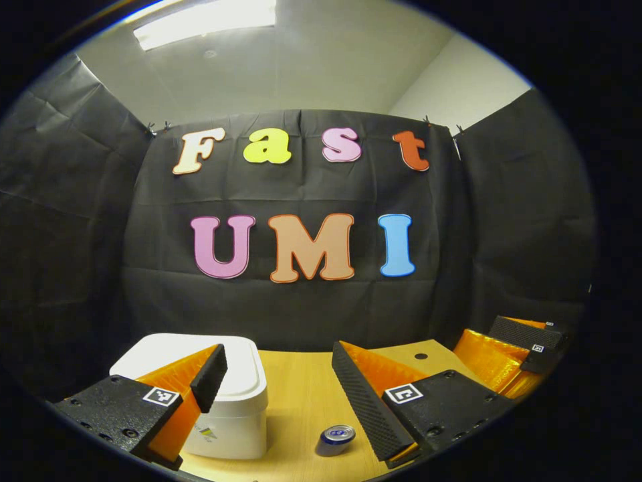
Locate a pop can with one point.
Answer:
(336, 440)

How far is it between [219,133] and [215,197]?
409mm

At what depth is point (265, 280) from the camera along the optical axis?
0.820m

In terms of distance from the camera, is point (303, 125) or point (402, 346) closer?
point (402, 346)

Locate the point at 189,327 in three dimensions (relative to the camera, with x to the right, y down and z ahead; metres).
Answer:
(-0.598, 0.470, 0.778)

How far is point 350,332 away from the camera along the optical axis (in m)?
0.825

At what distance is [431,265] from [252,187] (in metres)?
0.848

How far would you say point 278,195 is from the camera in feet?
2.790

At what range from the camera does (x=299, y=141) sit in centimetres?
88.3

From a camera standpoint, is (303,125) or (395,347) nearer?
(395,347)

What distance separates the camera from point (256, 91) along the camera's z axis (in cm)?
134.8

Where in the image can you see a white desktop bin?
[226, 408]

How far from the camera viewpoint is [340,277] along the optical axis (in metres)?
0.844

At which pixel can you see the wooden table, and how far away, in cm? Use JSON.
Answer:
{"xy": [299, 395], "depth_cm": 44.5}

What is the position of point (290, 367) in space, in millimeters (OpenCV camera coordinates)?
(-84, 507, 623)

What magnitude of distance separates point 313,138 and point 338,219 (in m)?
0.460

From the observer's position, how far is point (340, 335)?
822mm

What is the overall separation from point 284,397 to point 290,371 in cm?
16.4

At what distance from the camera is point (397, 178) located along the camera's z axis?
88.2 cm
